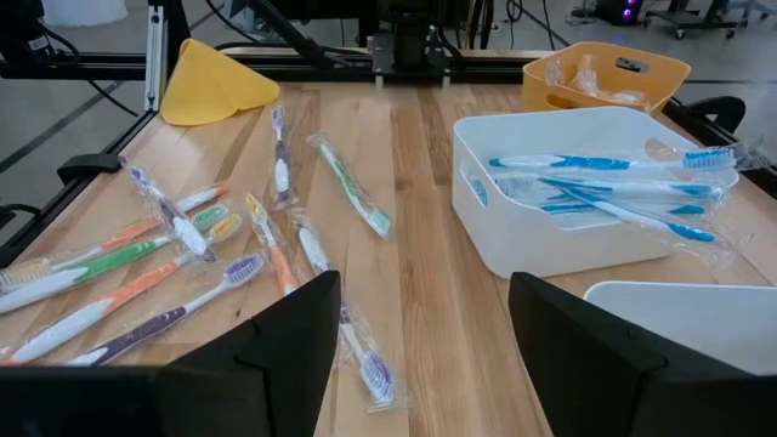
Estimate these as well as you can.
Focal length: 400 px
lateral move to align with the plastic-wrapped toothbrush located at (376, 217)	left: 2.2 centimeters
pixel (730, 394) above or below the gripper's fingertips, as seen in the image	below
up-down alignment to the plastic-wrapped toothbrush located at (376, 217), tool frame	down: 6.7 centimeters
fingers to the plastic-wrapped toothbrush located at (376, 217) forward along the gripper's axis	23.9 centimeters
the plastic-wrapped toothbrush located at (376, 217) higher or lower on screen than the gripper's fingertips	higher
